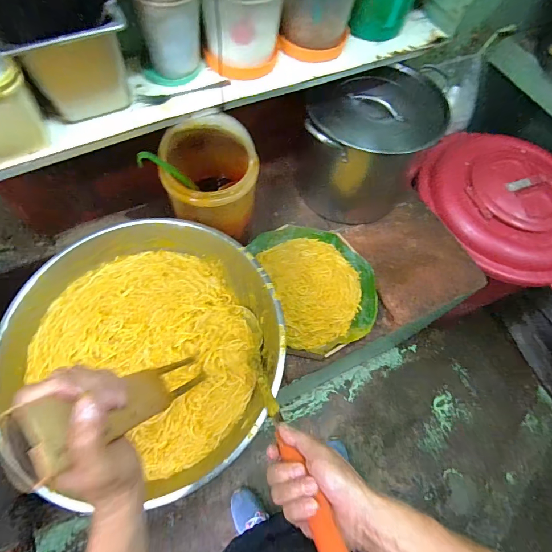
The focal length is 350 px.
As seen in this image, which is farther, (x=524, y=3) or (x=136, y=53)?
(x=524, y=3)

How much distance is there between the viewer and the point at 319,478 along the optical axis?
367mm

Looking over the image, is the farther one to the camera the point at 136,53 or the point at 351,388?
the point at 351,388

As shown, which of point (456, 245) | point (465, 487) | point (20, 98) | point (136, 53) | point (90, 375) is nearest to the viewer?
point (90, 375)

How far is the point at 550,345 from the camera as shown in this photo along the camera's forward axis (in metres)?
1.38

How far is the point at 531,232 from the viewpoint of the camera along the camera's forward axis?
94.6 centimetres

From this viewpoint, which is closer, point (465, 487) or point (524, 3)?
point (524, 3)

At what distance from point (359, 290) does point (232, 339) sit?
32.5 cm

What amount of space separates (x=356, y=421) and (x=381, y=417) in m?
0.10

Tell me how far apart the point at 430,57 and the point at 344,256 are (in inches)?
26.04

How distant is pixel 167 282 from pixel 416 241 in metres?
0.63

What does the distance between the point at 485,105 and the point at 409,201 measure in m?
0.58

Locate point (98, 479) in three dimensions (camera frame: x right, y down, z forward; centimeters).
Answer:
(-12.8, 14.5, 24.8)

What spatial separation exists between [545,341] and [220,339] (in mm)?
1384

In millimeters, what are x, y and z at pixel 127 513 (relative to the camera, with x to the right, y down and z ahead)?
(-122, 194, 285)

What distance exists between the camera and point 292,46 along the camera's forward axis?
0.63m

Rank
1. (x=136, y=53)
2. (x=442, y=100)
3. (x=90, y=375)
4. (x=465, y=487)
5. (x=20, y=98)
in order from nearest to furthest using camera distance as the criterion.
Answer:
(x=90, y=375)
(x=20, y=98)
(x=136, y=53)
(x=442, y=100)
(x=465, y=487)

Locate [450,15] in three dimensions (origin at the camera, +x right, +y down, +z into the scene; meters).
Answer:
(0.349, -0.523, 0.692)

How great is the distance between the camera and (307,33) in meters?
0.62

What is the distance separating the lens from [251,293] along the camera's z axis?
25.96 inches

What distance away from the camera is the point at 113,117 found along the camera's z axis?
557mm

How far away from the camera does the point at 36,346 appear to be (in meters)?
0.59

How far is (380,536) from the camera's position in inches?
13.04
